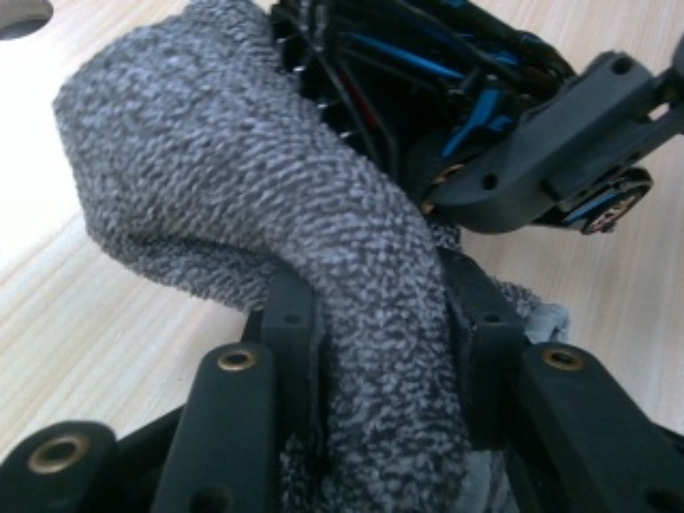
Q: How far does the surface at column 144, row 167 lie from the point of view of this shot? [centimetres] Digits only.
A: 8.3
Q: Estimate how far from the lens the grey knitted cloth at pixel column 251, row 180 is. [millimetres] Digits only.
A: 81
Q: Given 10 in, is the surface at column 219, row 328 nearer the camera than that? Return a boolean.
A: true
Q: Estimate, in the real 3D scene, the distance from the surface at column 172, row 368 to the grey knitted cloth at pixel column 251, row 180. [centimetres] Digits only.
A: 12.8
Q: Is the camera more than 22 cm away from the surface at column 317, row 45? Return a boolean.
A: false
